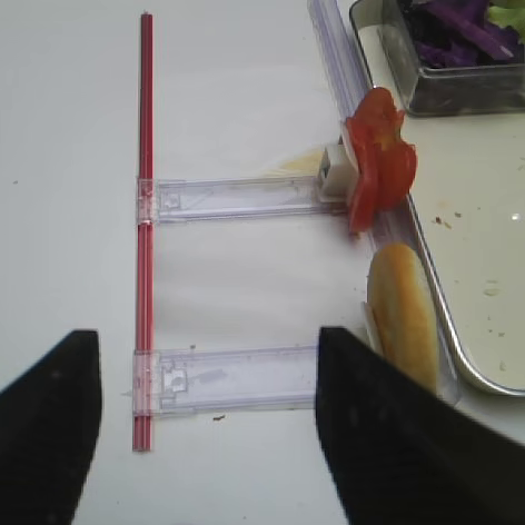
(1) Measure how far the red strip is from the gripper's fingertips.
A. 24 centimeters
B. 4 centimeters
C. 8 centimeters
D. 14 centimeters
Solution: A. 24 centimeters
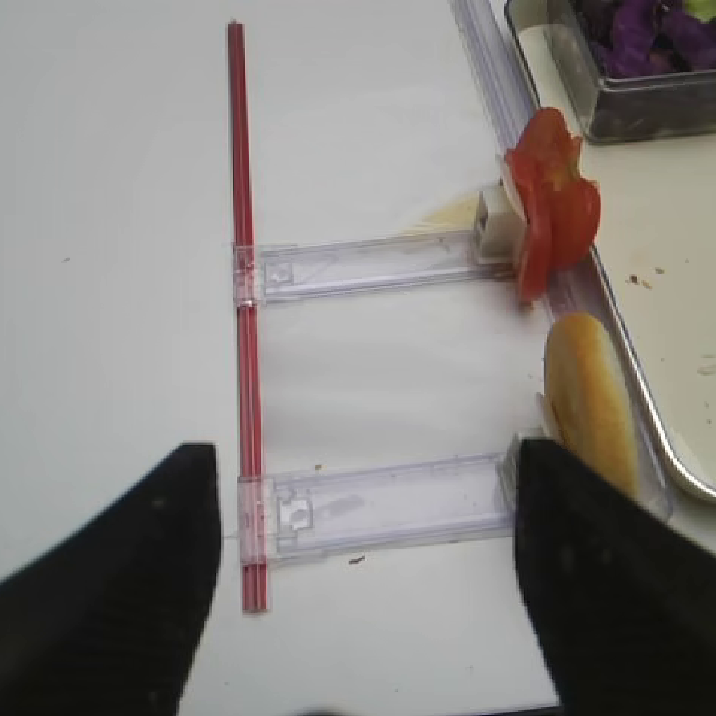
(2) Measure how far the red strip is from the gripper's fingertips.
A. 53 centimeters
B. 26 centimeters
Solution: B. 26 centimeters
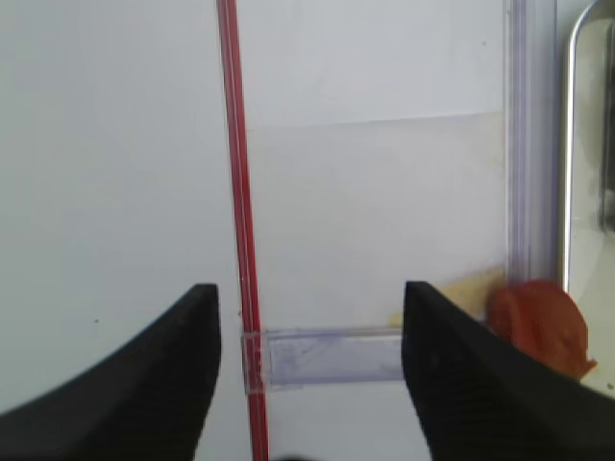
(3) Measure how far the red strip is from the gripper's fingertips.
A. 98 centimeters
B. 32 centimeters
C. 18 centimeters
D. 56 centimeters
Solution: C. 18 centimeters
